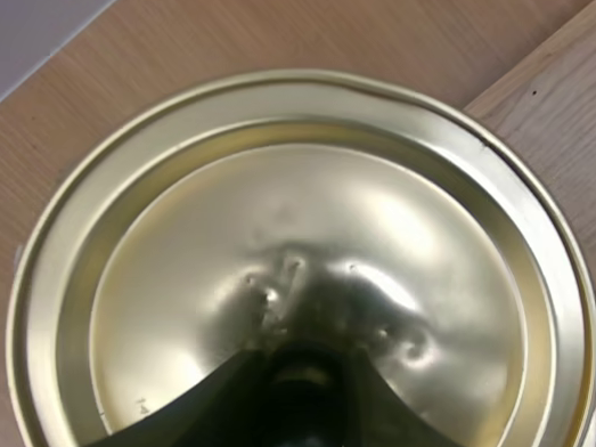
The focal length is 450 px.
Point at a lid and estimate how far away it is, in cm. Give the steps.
Location: (271, 208)
Edge pixels: (24, 253), (593, 298)
Apparent size = √((593 - 24)² + (298 - 253)²) = 571 px
Real size ≈ 16.3 cm
Distance from the camera = focal length × real size / apparent size = 450 × 16.3 / 571 = 12.8 cm
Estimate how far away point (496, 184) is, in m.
0.12
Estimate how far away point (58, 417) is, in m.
0.13
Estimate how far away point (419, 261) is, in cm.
13.3
